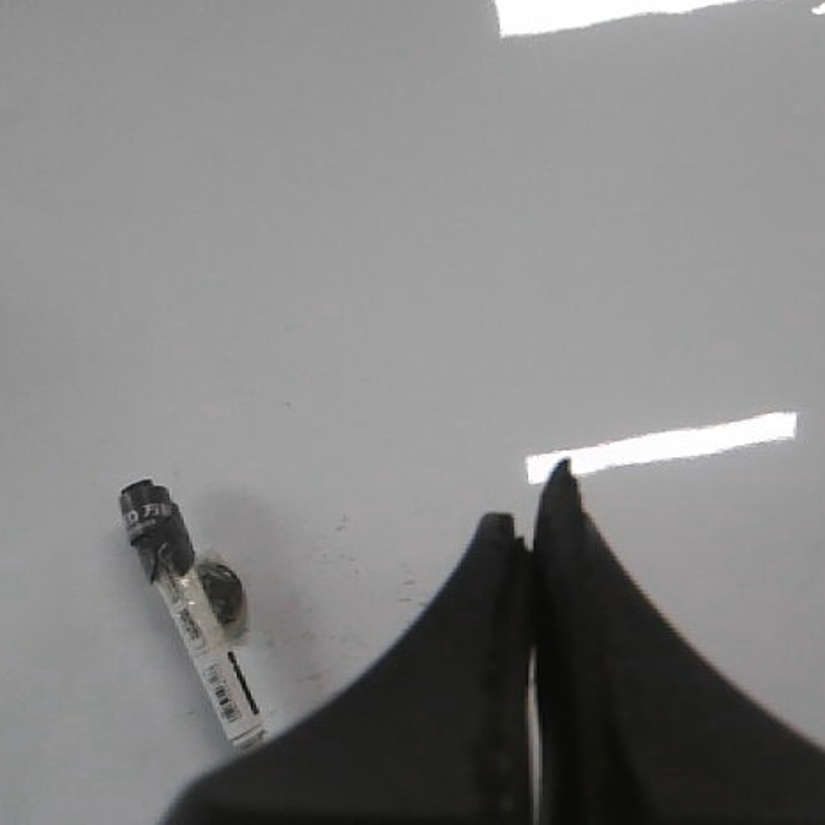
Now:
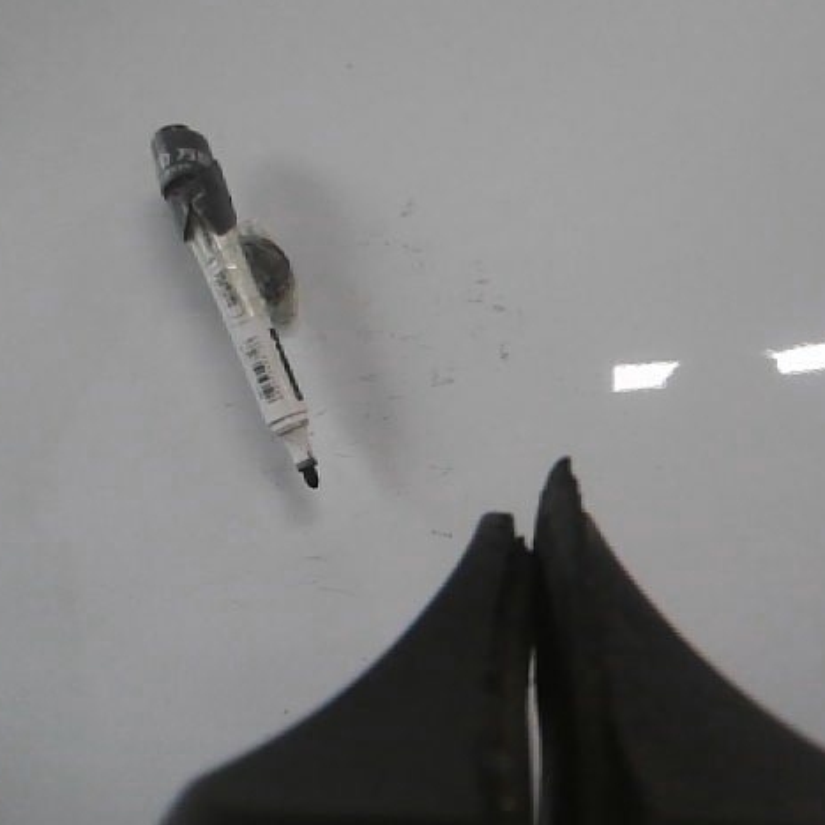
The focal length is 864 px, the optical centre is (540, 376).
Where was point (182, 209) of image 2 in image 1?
[149, 560]
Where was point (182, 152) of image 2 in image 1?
[148, 509]
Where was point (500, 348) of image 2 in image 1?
hidden
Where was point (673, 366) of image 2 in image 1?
hidden
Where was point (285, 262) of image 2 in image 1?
[237, 584]
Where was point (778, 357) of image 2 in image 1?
hidden
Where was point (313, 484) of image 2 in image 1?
hidden
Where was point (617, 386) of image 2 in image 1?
hidden
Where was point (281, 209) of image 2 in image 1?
[231, 532]
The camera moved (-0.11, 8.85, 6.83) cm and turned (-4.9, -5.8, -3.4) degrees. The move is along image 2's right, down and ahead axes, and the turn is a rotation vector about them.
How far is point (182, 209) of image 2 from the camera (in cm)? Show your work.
In image 1: (149, 560)
Lens distortion: small
With the camera's turn undone = (149, 560) rotated by (4.9, 5.8, 3.4) degrees = (247, 459)
Parallax in y = 459 - 209 = 250 px
Pixels from centre = 459 - 376 = 83 px
Depth = (focal length × move down - pixels from centre × move ahead) / parallax = (864 × 8.85 - 83 × 6.83) / 250 = (7646.4 - 566.89) / 250 = 7079.51 / 250 = 28.3 cm
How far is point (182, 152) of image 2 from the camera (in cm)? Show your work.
In image 1: (148, 509)
Lens distortion: small
With the camera's turn undone = (148, 509) rotated by (4.9, 5.8, 3.4) degrees = (247, 411)
Parallax in y = 411 - 152 = 259 px
Pixels from centre = 411 - 376 = 35 px
Depth = (focal length × move down - pixels from centre × move ahead) / parallax = (864 × 8.85 - 35 × 6.83) / 259 = (7646.4 - 239.05) / 259 = 7407.35 / 259 = 28.6 cm
